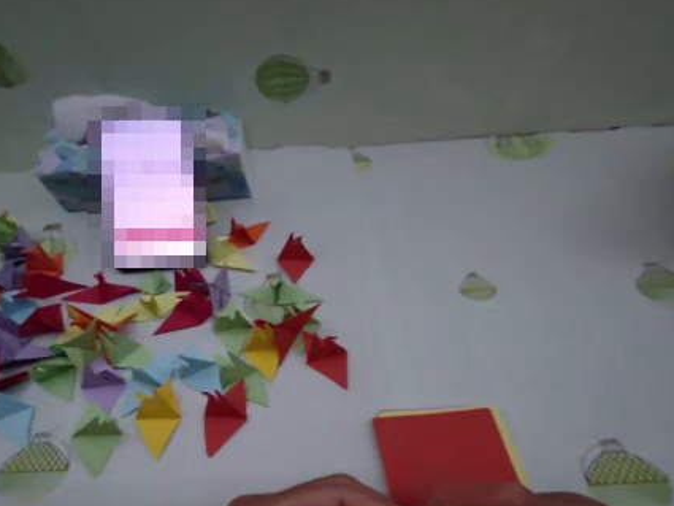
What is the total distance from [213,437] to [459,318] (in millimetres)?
202

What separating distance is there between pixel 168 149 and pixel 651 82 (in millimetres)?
481

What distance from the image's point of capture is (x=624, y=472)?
0.854ft

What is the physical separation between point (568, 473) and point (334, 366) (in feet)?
0.519

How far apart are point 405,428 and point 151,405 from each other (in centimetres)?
15.7

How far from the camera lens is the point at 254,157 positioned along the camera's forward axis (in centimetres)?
53.6

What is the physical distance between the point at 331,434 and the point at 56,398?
189 mm

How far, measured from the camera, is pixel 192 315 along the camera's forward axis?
0.358m

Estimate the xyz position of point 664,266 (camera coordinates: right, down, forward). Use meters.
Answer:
(0.246, 0.017, 0.402)

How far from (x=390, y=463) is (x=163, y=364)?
0.173 m

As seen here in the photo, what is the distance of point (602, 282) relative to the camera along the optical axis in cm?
38.9

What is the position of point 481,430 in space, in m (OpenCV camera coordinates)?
(0.086, 0.137, 0.274)

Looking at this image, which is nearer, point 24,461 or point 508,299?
point 24,461

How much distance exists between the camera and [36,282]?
382 millimetres

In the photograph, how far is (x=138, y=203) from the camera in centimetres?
44.6

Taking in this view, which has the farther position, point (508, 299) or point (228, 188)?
point (228, 188)

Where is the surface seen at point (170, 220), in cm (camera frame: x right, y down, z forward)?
(-14.4, -3.6, 43.6)

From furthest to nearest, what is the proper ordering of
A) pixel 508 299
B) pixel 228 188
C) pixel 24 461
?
pixel 228 188, pixel 508 299, pixel 24 461

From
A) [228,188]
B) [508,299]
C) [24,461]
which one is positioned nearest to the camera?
[24,461]

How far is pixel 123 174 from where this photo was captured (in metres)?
0.455

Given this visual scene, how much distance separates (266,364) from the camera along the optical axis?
0.318 metres

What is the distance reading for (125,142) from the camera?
1.509 ft
